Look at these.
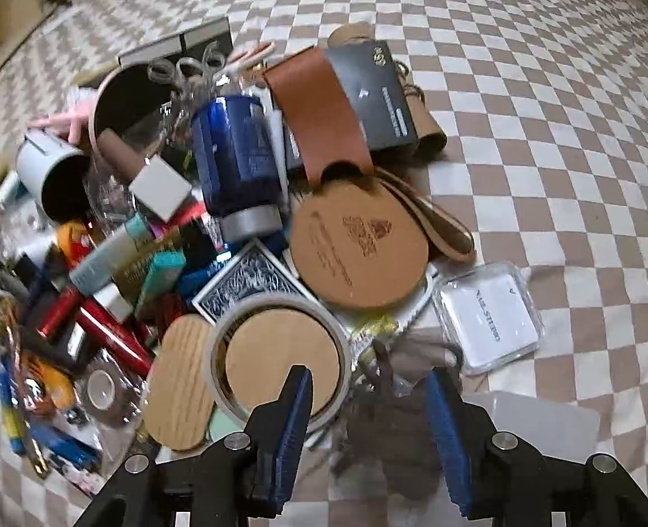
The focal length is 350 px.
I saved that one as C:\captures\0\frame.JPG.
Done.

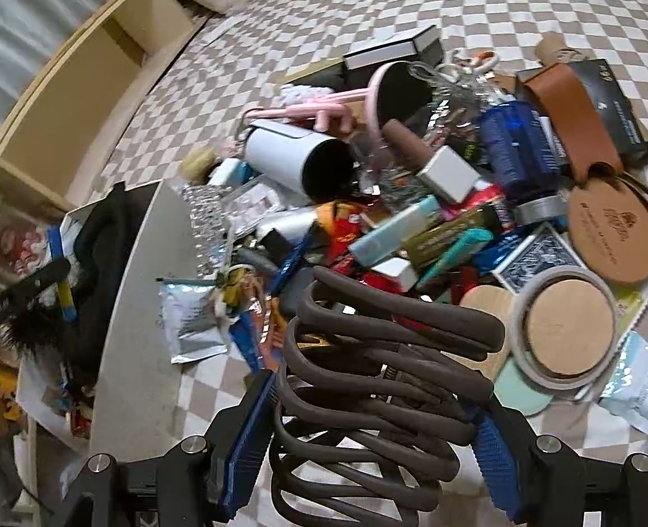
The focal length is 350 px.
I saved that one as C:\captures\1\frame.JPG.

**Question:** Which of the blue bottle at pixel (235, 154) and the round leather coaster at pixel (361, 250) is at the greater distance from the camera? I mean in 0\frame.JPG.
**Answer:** The round leather coaster

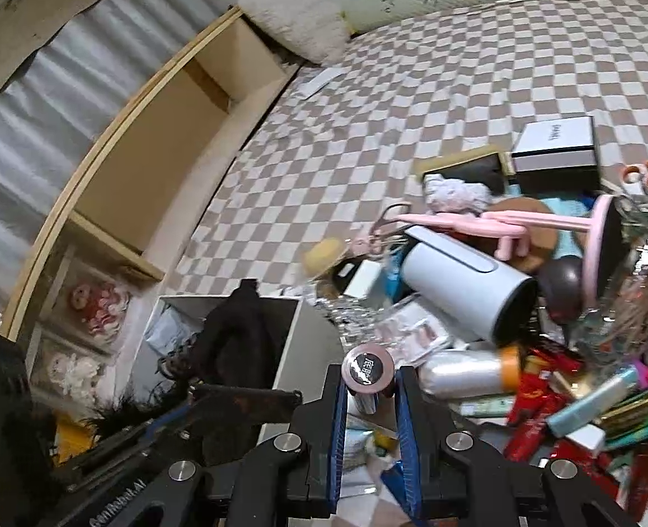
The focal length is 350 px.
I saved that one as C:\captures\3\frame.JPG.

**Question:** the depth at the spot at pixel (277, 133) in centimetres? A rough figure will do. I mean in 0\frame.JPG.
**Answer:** Around 22 centimetres

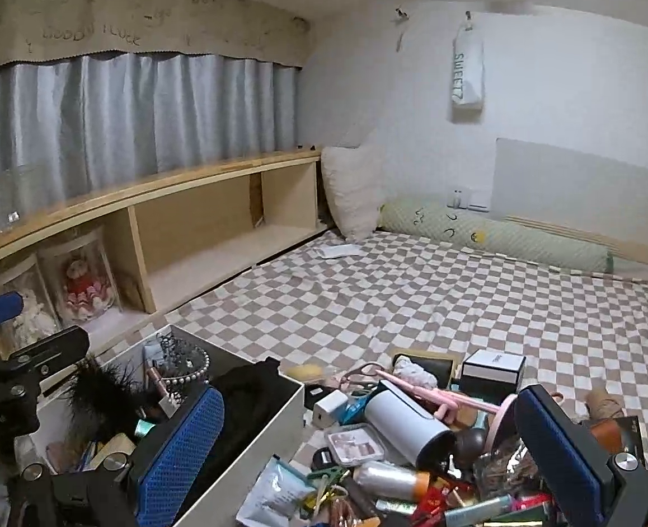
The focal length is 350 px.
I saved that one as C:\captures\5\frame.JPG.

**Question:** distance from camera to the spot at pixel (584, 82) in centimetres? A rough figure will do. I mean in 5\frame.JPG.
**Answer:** Around 83 centimetres

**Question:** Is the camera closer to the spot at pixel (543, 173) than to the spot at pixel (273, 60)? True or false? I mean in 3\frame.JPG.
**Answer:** True

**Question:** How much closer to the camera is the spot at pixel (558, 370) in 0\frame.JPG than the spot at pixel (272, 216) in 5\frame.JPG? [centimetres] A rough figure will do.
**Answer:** 112 centimetres

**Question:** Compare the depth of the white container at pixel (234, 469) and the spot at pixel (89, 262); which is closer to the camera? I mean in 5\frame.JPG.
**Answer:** The white container at pixel (234, 469)

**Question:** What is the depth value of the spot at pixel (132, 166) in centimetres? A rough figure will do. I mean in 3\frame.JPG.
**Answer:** Around 83 centimetres

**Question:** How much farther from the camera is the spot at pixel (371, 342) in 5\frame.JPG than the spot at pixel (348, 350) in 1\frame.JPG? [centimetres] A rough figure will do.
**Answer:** 58 centimetres

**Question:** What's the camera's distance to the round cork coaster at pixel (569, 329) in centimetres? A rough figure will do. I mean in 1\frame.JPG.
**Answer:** Around 19 centimetres

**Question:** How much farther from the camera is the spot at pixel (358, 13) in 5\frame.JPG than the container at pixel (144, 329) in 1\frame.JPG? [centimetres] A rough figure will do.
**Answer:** 87 centimetres

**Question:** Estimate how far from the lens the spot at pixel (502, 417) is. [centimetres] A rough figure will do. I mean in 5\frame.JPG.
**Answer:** Around 33 centimetres

